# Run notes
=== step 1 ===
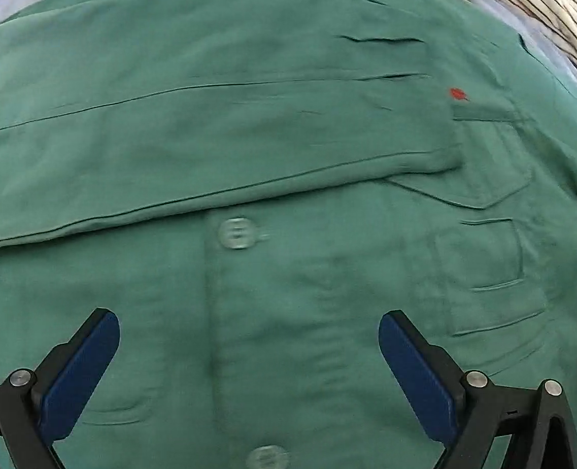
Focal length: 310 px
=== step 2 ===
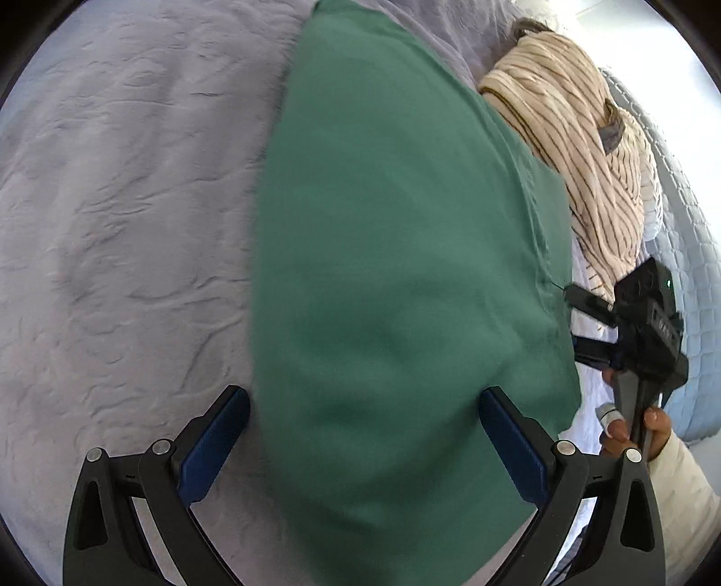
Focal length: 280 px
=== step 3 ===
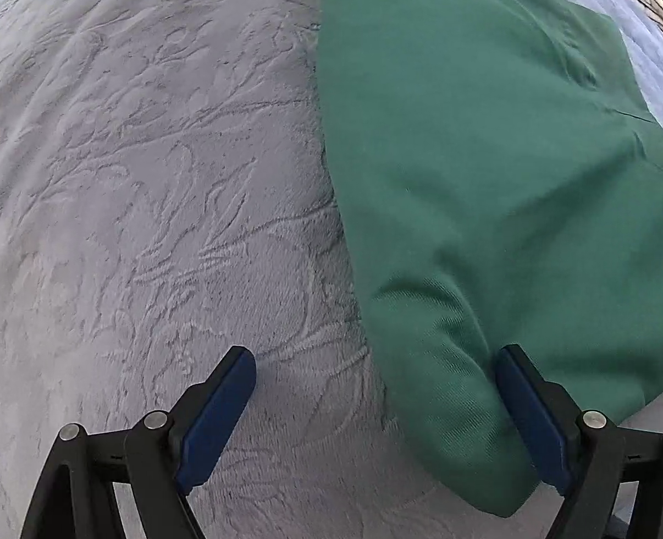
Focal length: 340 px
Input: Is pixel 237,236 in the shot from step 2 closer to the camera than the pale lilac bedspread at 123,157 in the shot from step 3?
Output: Yes
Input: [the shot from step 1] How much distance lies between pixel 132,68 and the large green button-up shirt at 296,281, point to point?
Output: 15.8 centimetres
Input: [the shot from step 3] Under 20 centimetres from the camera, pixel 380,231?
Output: Yes
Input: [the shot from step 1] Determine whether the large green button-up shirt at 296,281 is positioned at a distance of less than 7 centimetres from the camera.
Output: No
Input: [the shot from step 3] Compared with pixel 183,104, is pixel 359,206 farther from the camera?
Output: No
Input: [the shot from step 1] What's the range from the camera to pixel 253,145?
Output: 15.2 centimetres
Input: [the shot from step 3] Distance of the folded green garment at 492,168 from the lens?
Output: 12.3 centimetres
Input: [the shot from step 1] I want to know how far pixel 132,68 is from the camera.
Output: 15.7 centimetres
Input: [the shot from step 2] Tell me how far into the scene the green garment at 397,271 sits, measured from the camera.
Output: 10.3 centimetres
